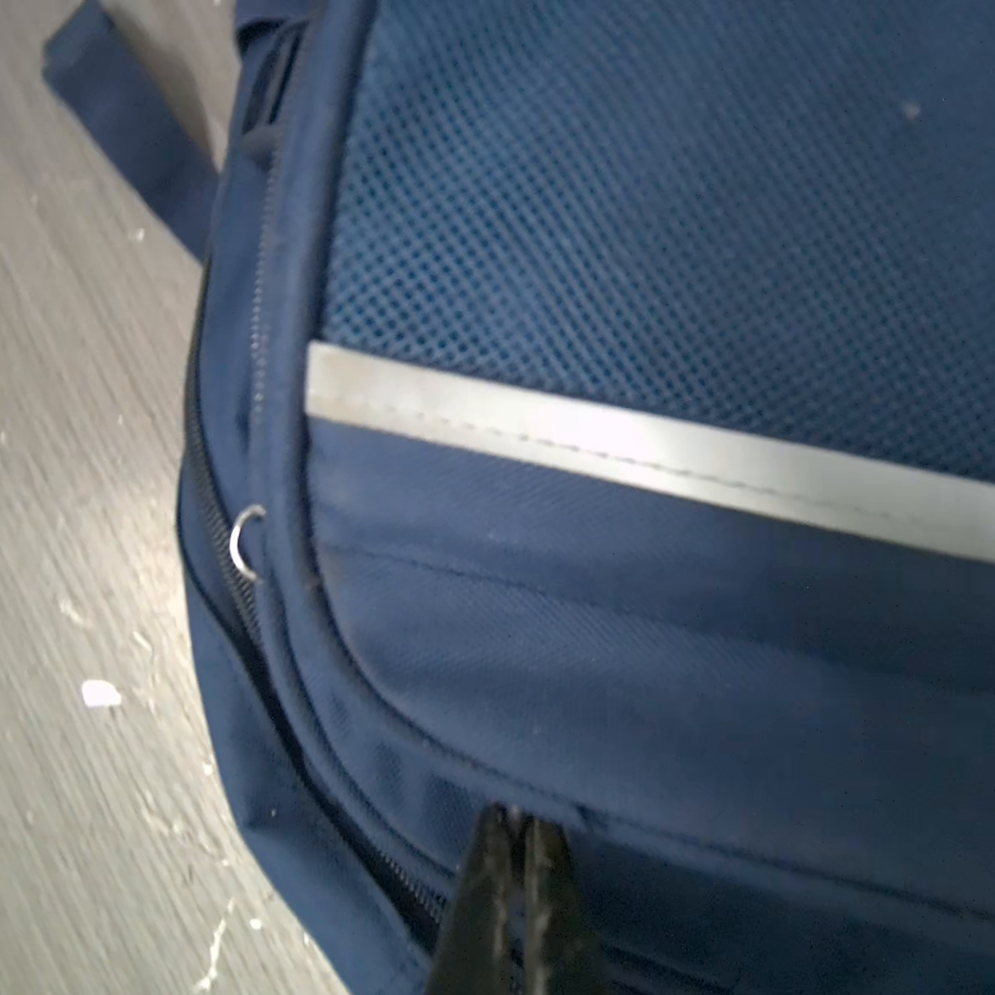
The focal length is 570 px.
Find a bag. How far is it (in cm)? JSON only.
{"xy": [700, 226], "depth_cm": 7.1}
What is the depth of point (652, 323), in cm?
7.1
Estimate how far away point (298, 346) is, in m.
0.072
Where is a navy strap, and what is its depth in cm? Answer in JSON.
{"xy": [93, 72], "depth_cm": 18.3}
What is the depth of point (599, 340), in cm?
7.1
